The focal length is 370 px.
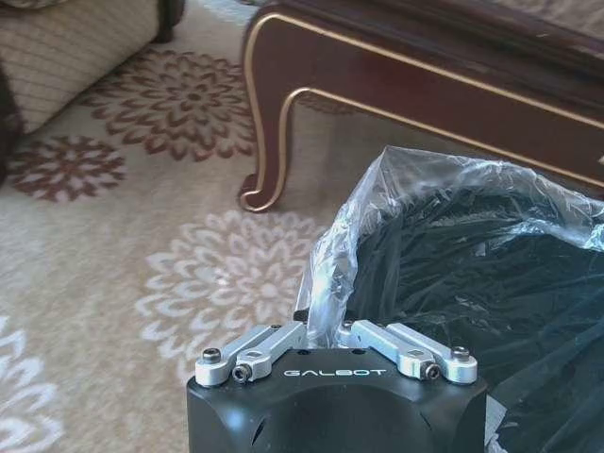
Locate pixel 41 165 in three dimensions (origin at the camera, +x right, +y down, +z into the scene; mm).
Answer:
(-544, -139, 766)

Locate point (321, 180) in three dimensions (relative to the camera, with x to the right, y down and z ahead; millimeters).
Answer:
(47, -133, 960)

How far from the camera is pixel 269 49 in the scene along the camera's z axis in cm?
57.1

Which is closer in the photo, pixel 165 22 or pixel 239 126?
pixel 239 126

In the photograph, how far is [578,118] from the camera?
1.847 ft

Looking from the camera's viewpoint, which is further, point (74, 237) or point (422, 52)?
point (74, 237)

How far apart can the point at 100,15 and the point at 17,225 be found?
0.521 metres

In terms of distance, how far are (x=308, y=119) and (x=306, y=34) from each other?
600 millimetres

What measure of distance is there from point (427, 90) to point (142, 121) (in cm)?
71.0

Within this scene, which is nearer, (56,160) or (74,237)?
(74,237)

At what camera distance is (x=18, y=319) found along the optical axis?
0.559 meters

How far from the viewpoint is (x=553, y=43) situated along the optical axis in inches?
18.66

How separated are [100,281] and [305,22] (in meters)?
0.531

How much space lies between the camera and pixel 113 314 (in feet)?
1.970

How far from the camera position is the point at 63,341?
55.5 centimetres

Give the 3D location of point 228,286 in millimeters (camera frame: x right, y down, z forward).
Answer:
(-137, 100, 688)

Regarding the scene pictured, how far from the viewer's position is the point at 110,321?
1.944ft

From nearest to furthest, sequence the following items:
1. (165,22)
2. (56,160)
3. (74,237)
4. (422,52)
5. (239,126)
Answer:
(422,52) < (74,237) < (56,160) < (239,126) < (165,22)

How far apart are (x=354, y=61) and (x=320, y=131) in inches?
21.92

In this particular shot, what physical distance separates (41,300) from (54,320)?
0.045 metres

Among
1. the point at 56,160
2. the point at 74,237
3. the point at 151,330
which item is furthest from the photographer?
the point at 56,160

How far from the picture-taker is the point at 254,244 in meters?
0.767

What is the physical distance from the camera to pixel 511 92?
1.809ft
